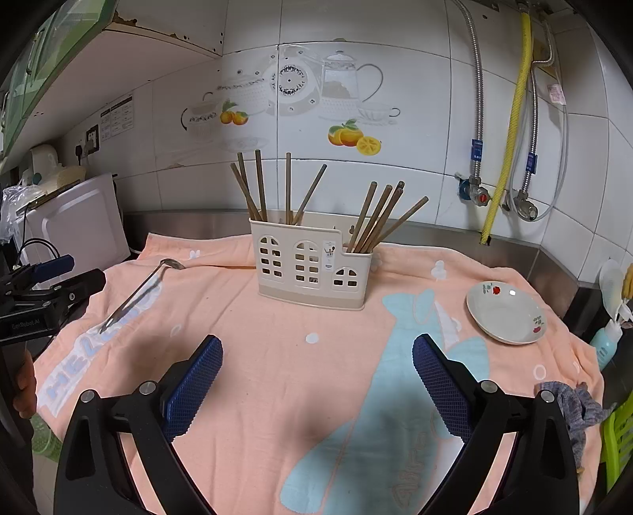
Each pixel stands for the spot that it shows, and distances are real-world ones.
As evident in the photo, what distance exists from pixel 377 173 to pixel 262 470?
49.1 centimetres

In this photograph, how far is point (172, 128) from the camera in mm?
421

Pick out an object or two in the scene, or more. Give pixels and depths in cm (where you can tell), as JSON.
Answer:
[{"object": "cream utensil holder", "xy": [313, 263], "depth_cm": 37.3}, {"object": "small white dish", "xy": [506, 313], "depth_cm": 36.7}, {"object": "metal spoon", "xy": [139, 291], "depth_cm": 40.8}, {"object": "grey rag", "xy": [574, 408]}]

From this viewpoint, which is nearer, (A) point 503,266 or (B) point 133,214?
(A) point 503,266

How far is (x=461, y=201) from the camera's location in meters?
0.424

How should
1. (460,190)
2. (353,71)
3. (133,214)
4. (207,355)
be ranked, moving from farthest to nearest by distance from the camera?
(133,214) → (460,190) → (353,71) → (207,355)

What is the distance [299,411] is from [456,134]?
52.4cm

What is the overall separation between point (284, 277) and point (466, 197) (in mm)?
390

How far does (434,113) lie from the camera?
346 mm

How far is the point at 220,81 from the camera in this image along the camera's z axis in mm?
361

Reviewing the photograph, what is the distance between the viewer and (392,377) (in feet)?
0.949

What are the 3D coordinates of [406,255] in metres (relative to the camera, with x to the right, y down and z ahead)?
(0.181, -0.028, 0.465)

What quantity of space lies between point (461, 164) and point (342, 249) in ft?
1.007

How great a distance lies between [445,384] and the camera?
76 mm

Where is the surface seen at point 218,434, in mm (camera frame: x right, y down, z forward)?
(-108, 184, 210)

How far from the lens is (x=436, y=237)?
0.448m

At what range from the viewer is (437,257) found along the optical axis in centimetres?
46.0

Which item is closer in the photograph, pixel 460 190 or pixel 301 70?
pixel 301 70
